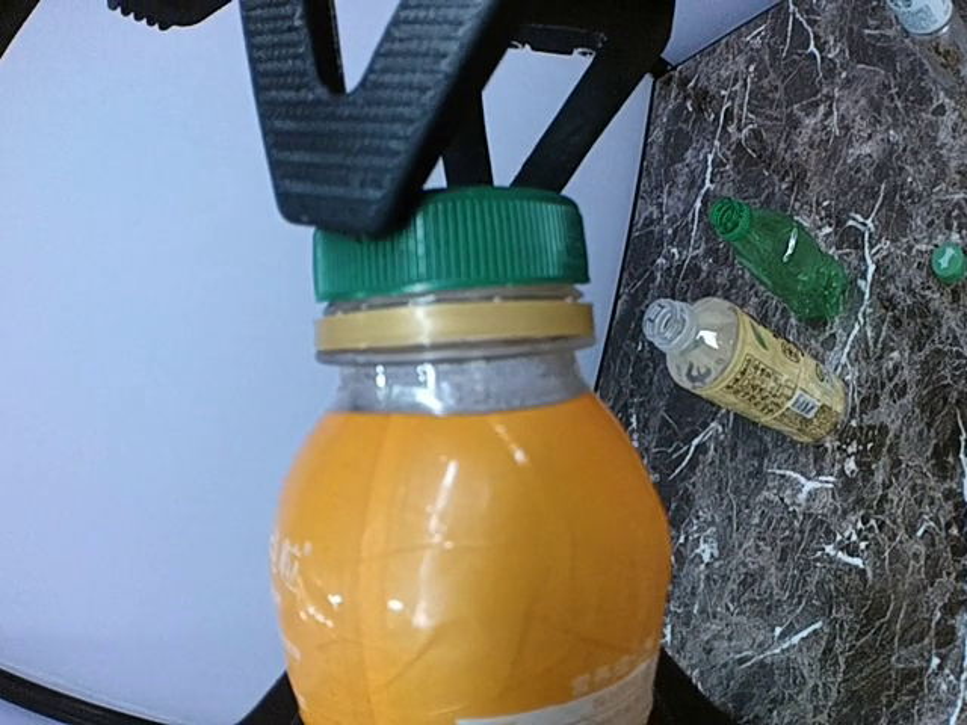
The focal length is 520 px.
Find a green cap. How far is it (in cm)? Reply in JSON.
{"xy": [475, 234], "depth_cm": 5.7}
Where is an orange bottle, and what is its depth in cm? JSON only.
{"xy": [472, 550], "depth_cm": 4.9}
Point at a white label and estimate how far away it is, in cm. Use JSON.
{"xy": [623, 703], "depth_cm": 5.4}
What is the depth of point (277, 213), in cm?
56.5
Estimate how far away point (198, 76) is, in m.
0.523
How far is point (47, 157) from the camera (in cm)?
44.6
